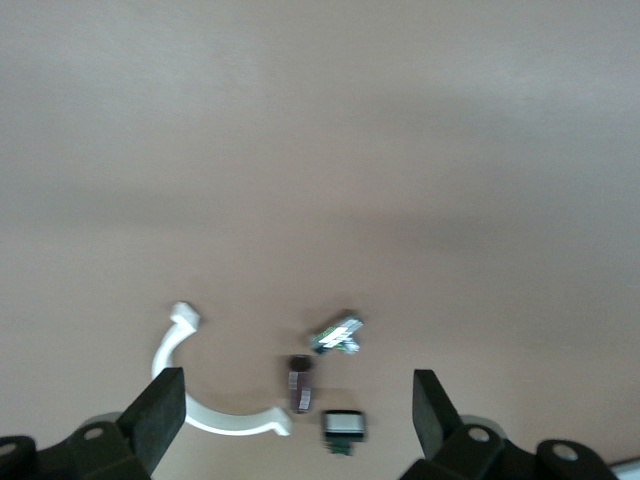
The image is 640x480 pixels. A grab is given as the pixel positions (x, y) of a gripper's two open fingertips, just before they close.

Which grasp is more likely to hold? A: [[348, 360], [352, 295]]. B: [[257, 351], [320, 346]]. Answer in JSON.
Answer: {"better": "A", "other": "finger_hits_object"}

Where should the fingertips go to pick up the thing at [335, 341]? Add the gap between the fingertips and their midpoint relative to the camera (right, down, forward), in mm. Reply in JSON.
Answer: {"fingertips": [[333, 310], [344, 354]], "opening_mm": 58, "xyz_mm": [17, 97, 425]}

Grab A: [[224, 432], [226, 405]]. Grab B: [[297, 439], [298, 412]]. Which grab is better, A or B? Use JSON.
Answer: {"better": "A", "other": "slips"}

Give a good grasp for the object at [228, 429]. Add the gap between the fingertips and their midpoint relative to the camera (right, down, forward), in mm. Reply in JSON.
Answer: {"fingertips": [[238, 402], [244, 436]], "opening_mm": 54, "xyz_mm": [-99, 213, 468]}

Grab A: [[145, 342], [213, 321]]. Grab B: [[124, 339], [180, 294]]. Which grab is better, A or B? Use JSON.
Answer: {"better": "A", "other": "slips"}

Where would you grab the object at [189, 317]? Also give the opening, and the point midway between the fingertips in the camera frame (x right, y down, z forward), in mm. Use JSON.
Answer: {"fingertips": [[158, 328], [192, 341]], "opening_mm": 38, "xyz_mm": [-161, 99, 421]}

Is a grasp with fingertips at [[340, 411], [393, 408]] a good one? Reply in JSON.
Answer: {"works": false, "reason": "slips"}

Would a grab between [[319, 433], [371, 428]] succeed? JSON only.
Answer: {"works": true}

